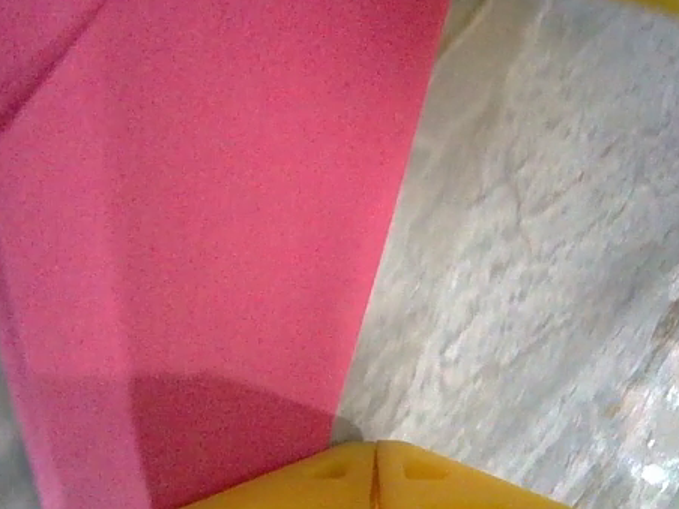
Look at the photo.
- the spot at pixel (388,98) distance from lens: 0.078 meters
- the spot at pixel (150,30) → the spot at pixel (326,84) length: 0.022 meters
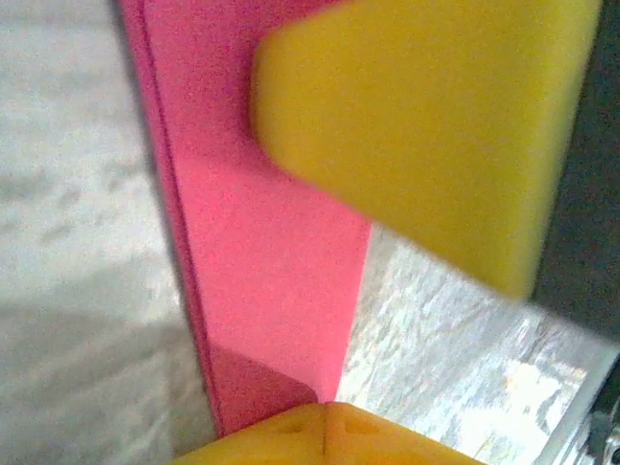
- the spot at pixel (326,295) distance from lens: 0.085 meters
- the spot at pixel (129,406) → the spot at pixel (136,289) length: 0.017 meters
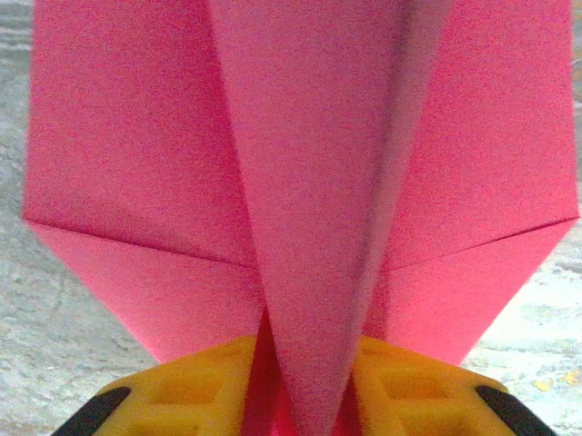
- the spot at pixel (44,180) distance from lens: 0.075 meters
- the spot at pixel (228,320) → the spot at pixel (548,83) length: 0.084 meters
